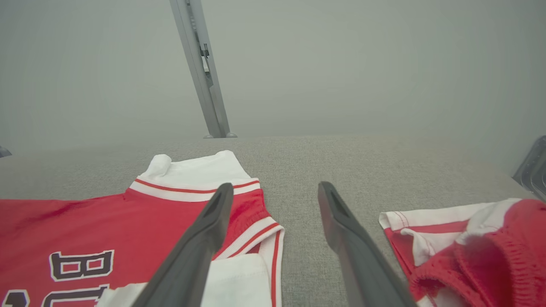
foreground pick, point (x=147, y=255) vs point (x=326, y=128) = point (x=147, y=255)
measured depth of point (x=277, y=152) (inches) = 13
front-most of point (x=332, y=160), point (x=184, y=86) = point (x=332, y=160)
